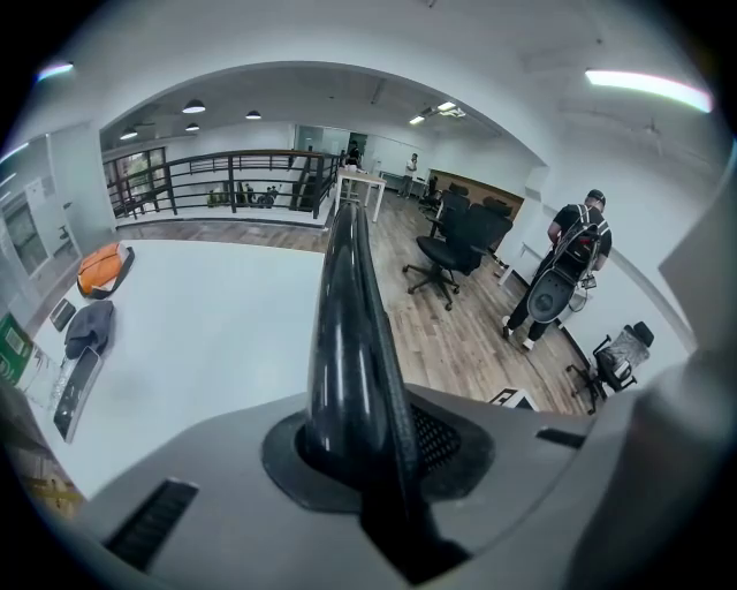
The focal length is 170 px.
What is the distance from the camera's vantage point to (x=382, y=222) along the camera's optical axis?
3155 mm

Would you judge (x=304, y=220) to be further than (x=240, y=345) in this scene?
Yes

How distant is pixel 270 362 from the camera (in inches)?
8.98

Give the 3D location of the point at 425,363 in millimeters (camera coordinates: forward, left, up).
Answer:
(1136, -384, -470)

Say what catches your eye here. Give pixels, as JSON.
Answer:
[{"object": "shiny black tube", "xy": [346, 322]}]

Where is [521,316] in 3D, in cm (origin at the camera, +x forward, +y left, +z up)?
(139.3, -148.3, -19.8)

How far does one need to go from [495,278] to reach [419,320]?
205.5 cm

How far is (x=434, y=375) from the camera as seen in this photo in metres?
1.081

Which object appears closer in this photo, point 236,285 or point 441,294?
point 236,285

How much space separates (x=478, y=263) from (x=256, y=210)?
10.571ft

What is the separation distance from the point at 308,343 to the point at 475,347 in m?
1.511

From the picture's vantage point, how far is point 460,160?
13.913 feet

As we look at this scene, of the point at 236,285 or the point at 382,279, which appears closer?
the point at 236,285

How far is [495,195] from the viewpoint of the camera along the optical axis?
320.1cm

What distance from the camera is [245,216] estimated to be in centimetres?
216.8

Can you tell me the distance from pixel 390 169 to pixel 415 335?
6.667 meters

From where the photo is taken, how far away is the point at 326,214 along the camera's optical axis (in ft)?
8.777

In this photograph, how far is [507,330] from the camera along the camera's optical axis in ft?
4.912
